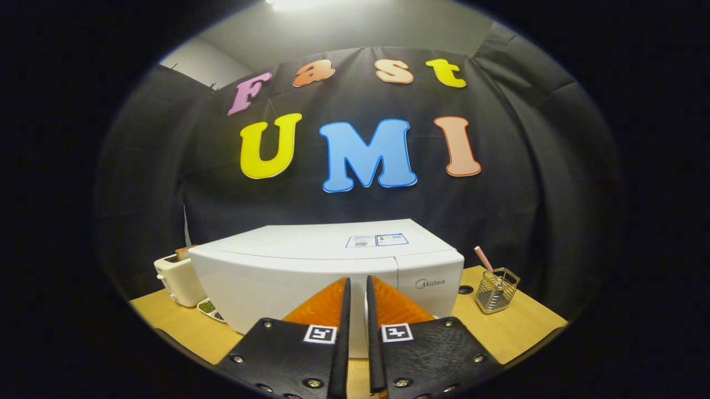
The additional distance from the camera to the spot at pixel (328, 96), beyond the white microwave at pixel (310, 266), is 46.4 centimeters.
The scene depth at the spot at pixel (460, 224) is 60.8 centimeters.
The z-distance from the camera to the spot at pixel (427, 245) is 21.7 centimeters.
The distance of the white microwave at pixel (310, 266) from the spot at pixel (503, 221) is about 71.9 centimeters.
